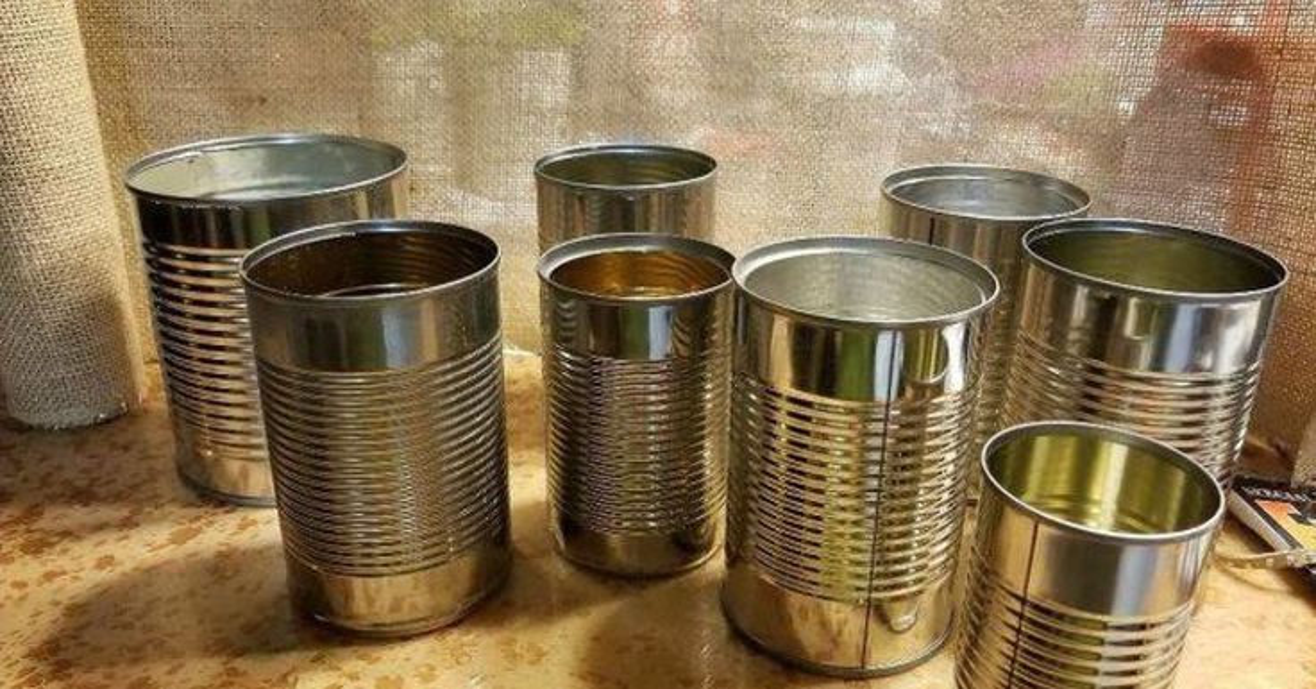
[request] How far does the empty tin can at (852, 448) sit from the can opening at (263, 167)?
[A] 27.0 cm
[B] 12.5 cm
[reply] A
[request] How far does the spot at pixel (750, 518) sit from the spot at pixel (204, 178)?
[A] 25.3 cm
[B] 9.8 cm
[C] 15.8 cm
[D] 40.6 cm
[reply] A
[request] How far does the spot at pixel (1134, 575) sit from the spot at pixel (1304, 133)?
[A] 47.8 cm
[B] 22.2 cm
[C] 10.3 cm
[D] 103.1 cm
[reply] B
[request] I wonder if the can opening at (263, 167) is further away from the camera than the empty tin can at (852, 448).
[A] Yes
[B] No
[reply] A
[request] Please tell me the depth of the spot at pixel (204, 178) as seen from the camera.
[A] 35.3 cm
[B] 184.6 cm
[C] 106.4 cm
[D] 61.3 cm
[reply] D
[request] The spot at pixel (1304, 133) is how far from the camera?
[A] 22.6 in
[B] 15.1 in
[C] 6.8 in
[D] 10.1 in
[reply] A
